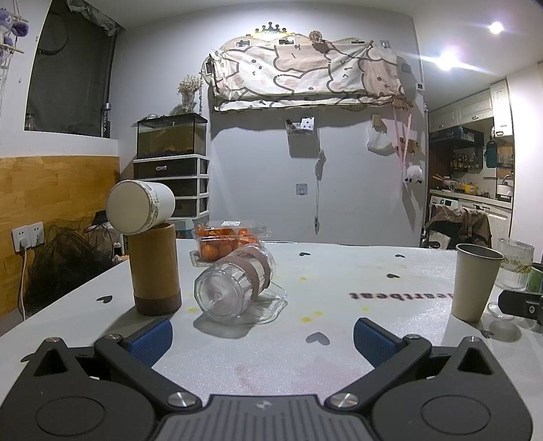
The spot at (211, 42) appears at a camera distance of 129.0 cm.
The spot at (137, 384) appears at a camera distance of 5.9 cm.
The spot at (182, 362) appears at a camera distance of 25.0 cm.
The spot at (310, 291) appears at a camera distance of 45.2 cm.
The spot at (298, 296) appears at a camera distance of 43.3 cm.
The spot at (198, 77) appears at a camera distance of 132.3 cm.
